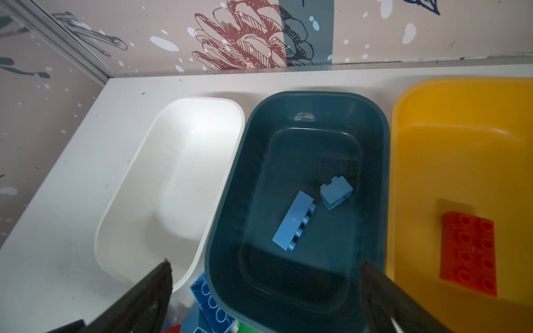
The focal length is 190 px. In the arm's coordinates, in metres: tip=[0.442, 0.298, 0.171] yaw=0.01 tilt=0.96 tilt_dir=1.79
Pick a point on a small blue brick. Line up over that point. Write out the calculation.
Small blue brick: at (297, 216)
Spot straight below the gripper: (300, 266)
Gap right in the image: about 0.004 m
Gap up in the image: about 0.048 m
Image right, in the arm's axes = (cos(yaw), sin(yaw)) = (cos(0.01), sin(0.01)) = (1.000, 0.010)
Image up, in the arm's axes = (-sin(yaw), cos(yaw)) = (-0.010, 1.000)
Move = gap right * image right + gap up * image up = 0.004 * (1.000, 0.010) + 0.048 * (-0.010, 1.000) = (0.004, 0.048) m
Goal = tip + move = (0.442, 0.298) + (0.004, 0.048) = (0.446, 0.346) m
Distance to move = sqrt(0.004^2 + 0.048^2) = 0.048 m
Lined up already (within 0.02 m)? 0.048 >= 0.02, so no
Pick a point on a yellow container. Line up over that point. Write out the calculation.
Yellow container: at (461, 128)
Spot straight below the gripper: (300, 266)
Gap right in the image: about 0.212 m
Gap up in the image: about 0.141 m
Image right, in the arm's axes = (cos(yaw), sin(yaw)) = (cos(0.01), sin(0.01)) = (1.000, 0.010)
Image up, in the arm's axes = (-sin(yaw), cos(yaw)) = (-0.010, 1.000)
Move = gap right * image right + gap up * image up = 0.212 * (1.000, 0.010) + 0.141 * (-0.010, 1.000) = (0.211, 0.143) m
Goal = tip + move = (0.442, 0.298) + (0.211, 0.143) = (0.653, 0.441) m
Distance to move = sqrt(0.211^2 + 0.143^2) = 0.255 m
Lined up already (within 0.02 m)? 0.255 >= 0.02, so no
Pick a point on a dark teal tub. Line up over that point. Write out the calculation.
Dark teal tub: at (313, 136)
Spot straight below the gripper: (300, 266)
Gap right in the image: about 0.036 m
Gap up in the image: about 0.162 m
Image right, in the arm's axes = (cos(yaw), sin(yaw)) = (cos(0.01), sin(0.01)) = (1.000, 0.010)
Image up, in the arm's axes = (-sin(yaw), cos(yaw)) = (-0.010, 1.000)
Move = gap right * image right + gap up * image up = 0.036 * (1.000, 0.010) + 0.162 * (-0.010, 1.000) = (0.034, 0.162) m
Goal = tip + move = (0.442, 0.298) + (0.034, 0.162) = (0.476, 0.460) m
Distance to move = sqrt(0.034^2 + 0.162^2) = 0.166 m
Lined up already (within 0.02 m)? 0.166 >= 0.02, so no
